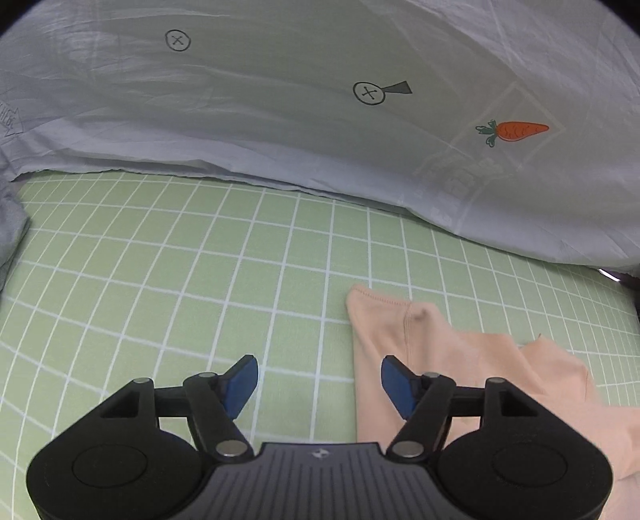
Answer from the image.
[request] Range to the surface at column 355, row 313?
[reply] Around 222 mm.
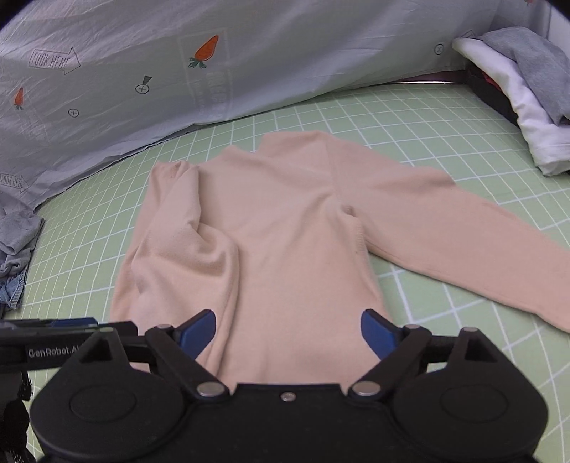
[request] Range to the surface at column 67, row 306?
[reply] Around 259 mm.
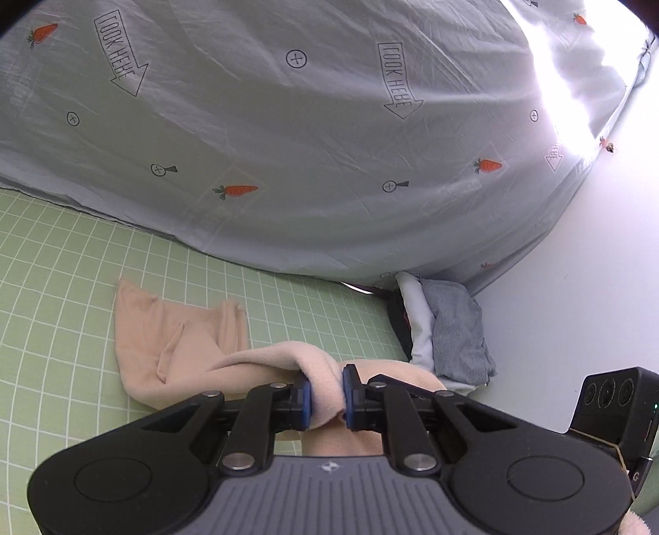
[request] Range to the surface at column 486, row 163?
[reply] Around 519 mm.
